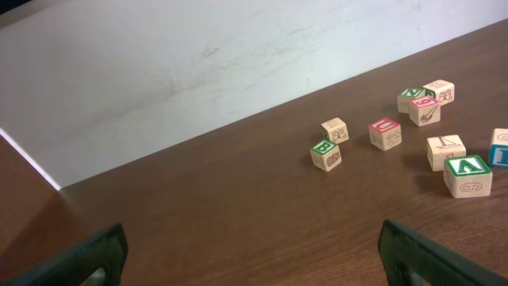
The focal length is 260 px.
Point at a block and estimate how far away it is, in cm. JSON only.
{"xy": [468, 173], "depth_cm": 24.9}
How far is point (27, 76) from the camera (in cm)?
55.0
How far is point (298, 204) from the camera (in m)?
0.335
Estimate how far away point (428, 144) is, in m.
0.305
